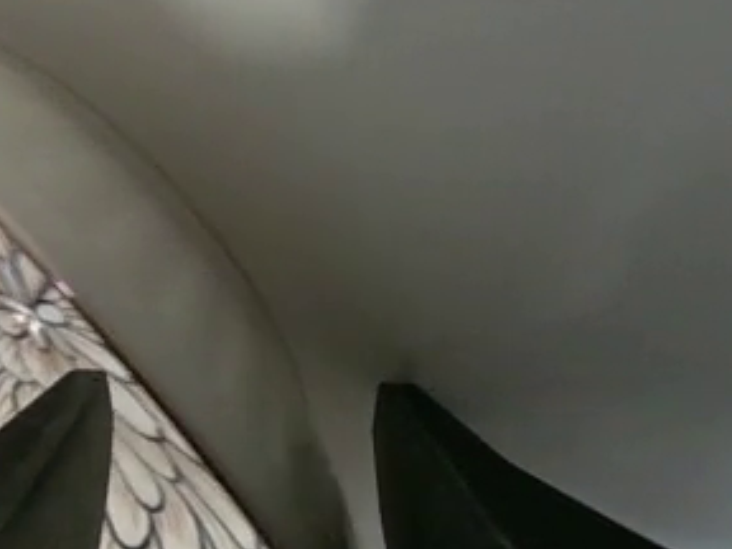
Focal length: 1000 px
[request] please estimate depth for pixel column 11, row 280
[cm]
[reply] 17.9 centimeters
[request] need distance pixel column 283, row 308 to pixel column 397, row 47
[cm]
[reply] 5.3 centimeters
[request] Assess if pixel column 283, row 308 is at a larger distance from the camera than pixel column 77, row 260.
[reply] yes
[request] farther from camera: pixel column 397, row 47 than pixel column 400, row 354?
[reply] no
